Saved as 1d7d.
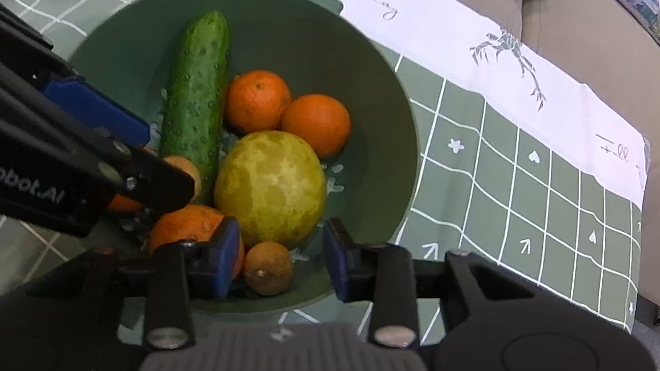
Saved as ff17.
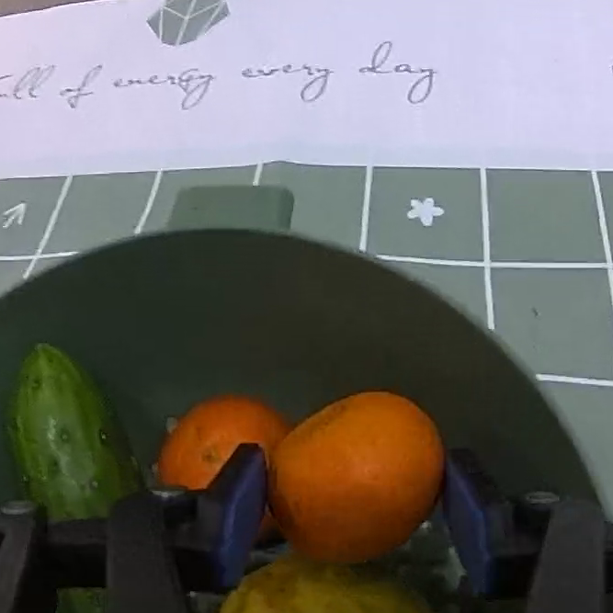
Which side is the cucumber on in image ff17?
Left
